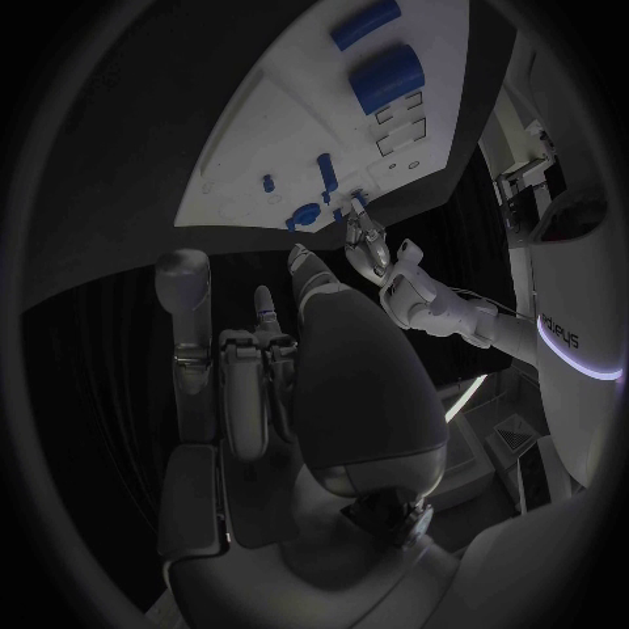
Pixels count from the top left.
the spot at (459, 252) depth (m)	0.992
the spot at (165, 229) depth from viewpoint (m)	0.218
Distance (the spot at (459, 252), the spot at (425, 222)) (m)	0.325
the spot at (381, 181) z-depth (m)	0.301
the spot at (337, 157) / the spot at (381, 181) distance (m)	0.159
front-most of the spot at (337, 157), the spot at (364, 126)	spot at (364, 126)
